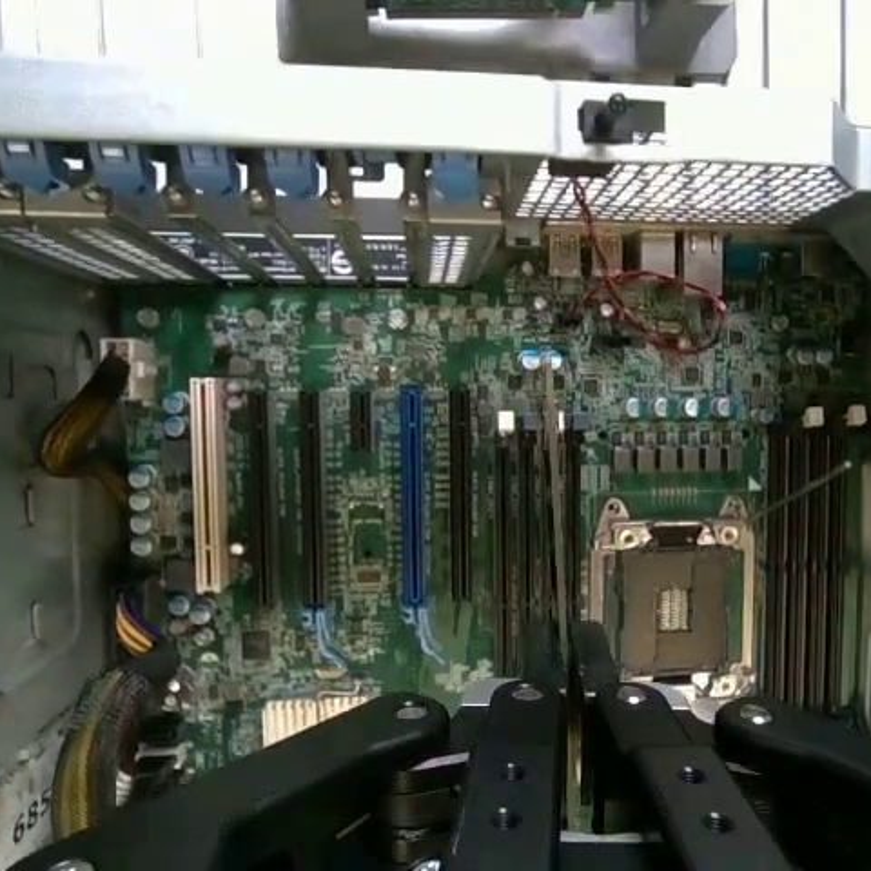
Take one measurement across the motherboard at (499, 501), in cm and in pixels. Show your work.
Physical size ~ 27.4 cm
Edges: (132, 532), (765, 480)
Size in the image = sqrt((765 - 132)**2 + (532 - 480)**2) = 635 px
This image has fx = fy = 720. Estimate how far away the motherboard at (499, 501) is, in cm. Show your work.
Depth = focal length * physical size / size in the image = 720 * 27.4 / 635 = 31.1 cm
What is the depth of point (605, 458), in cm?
31.9
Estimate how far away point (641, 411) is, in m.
0.318
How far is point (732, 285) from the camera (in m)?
0.322
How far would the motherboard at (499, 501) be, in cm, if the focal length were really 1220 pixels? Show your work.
Depth = focal length * physical size / size in the image = 1220 * 27.4 / 635 = 52.6 cm
